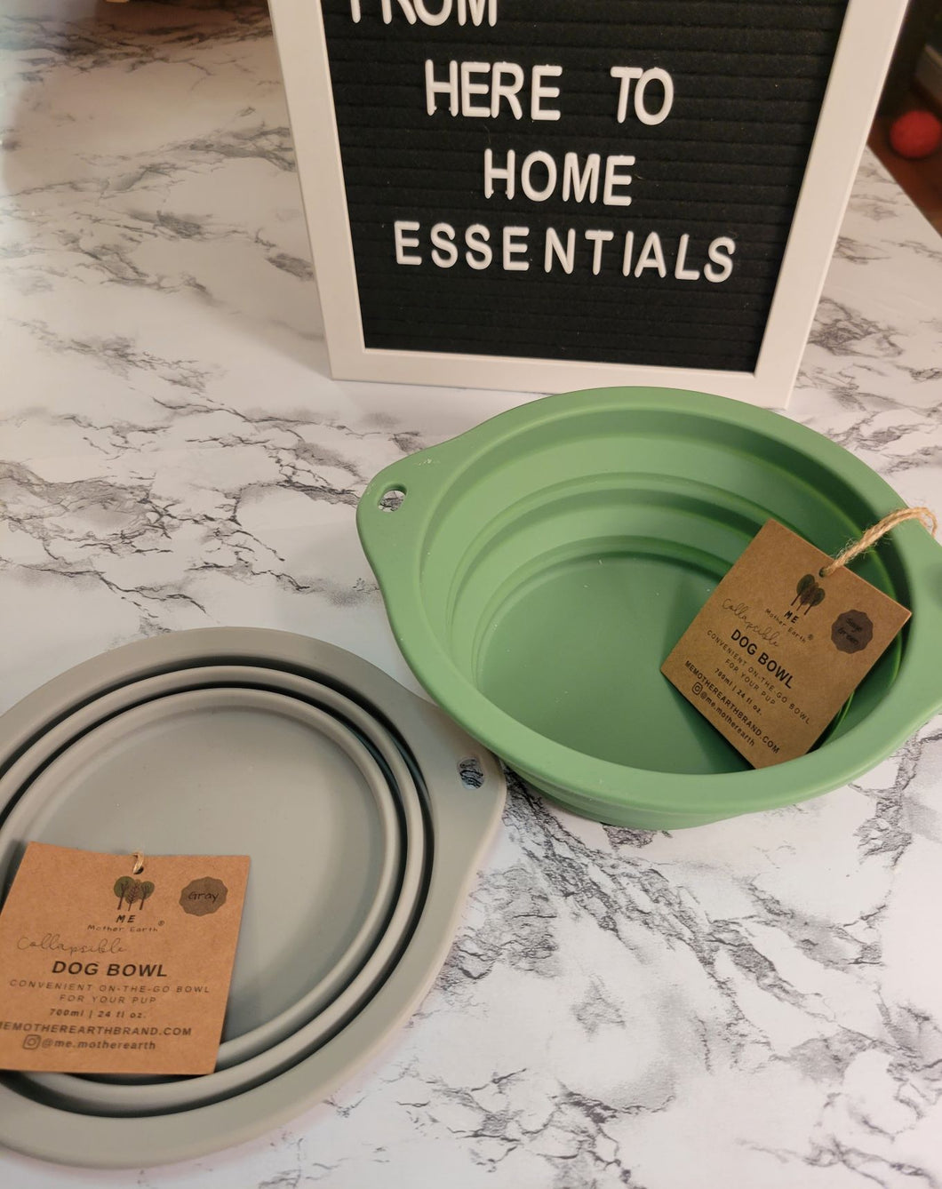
<question>Check whether the width of the bowl interior seen at [621, 573] is under 0.21 m.</question>
<answer>Yep.</answer>
<question>Would the kraft paper hang tag seen at [780, 646] go between two walls 0.1 m apart?</question>
<answer>Yep.</answer>
<question>Okay, the green bowl handle seen at [401, 512] versus the bowl interior seen at [621, 573]: which one's closer to the camera?</question>
<answer>green bowl handle</answer>
<question>How far into the scene is the twine string on tag seen at [879, 533], counting from the camera? Give it in meters. Leave out the unit.</question>
<answer>0.393</answer>
<question>What's the spatial distance between the green bowl handle seen at [401, 512] and the bowl interior seen at [621, 573]? Give it in meters. Leave out the unit.</question>
<answer>0.101</answer>
